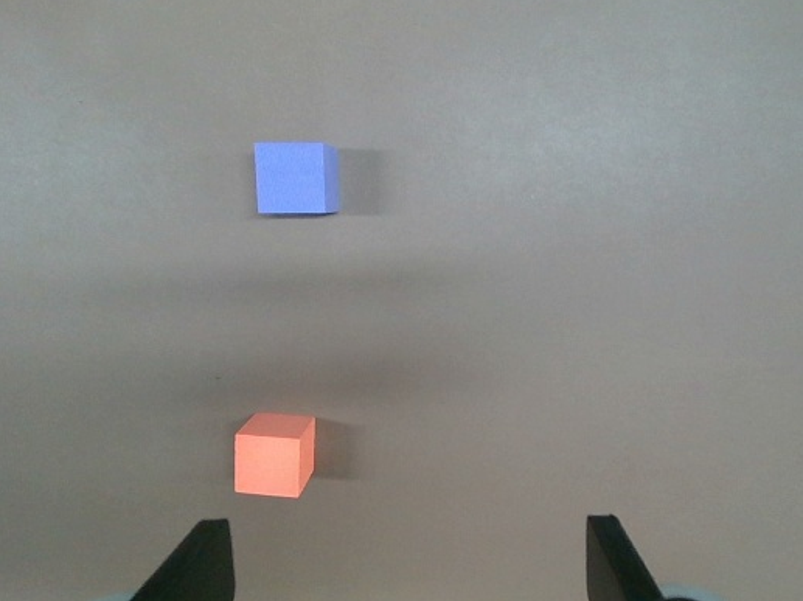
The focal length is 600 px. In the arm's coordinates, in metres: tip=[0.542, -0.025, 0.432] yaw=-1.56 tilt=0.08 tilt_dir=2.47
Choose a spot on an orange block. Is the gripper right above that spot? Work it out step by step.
Orange block: pixel (275, 444)
Where the gripper would land: (455, 292)
Error right in the image: about -0.168 m
Error up in the image: about -0.135 m
Image right, in the arm's axes = (cos(yaw), sin(yaw)) = (cos(-1.56), sin(-1.56)) = (0.011, -1.000)
Image up, in the arm's axes = (-sin(yaw), cos(yaw)) = (1.000, 0.011)
Move = error right * image right + error up * image up = -0.168 * (0.011, -1.000) + (-0.135) * (1.000, 0.011) = (-0.137, 0.167) m
Target = tip + move = (0.542, -0.025) + (-0.137, 0.167) = (0.405, 0.142) m
Length of the move = sqrt((-0.137)^2 + 0.167^2) = 0.216 m
Lined up (within 0.02 m)? 0.216 >= 0.02, so no
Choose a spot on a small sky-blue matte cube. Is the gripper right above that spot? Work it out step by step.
Small sky-blue matte cube: pixel (295, 173)
Where the gripper would land: (455, 292)
Error right in the image: about -0.134 m
Error up in the image: about 0.113 m
Image right, in the arm's axes = (cos(yaw), sin(yaw)) = (cos(-1.56), sin(-1.56)) = (0.011, -1.000)
Image up, in the arm's axes = (-sin(yaw), cos(yaw)) = (1.000, 0.011)
Move = error right * image right + error up * image up = -0.134 * (0.011, -1.000) + 0.113 * (1.000, 0.011) = (0.112, 0.135) m
Target = tip + move = (0.542, -0.025) + (0.112, 0.135) = (0.654, 0.110) m
Length of the move = sqrt(0.112^2 + 0.135^2) = 0.175 m
Lined up (within 0.02 m)? 0.175 >= 0.02, so no
